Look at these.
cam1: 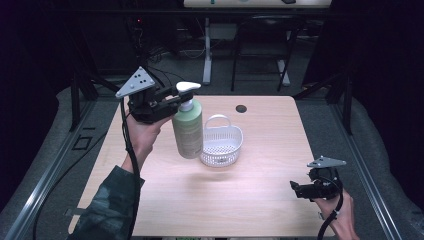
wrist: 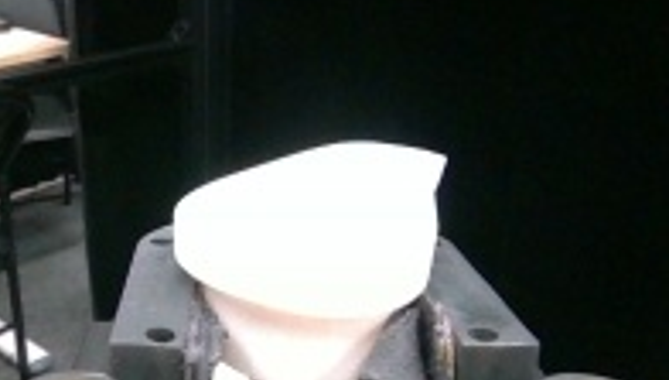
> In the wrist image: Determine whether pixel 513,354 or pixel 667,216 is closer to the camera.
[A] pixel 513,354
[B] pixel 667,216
A
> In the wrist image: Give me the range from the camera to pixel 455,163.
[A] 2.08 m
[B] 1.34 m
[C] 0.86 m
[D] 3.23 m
B
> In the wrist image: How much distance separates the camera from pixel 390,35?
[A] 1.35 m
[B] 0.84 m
A
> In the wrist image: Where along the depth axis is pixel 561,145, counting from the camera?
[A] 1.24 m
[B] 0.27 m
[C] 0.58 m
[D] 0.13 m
A
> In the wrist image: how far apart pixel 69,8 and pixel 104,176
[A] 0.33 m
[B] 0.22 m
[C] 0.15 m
A
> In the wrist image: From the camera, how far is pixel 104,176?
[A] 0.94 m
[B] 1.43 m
B
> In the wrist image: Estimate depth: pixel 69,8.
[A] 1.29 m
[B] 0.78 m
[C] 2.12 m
A
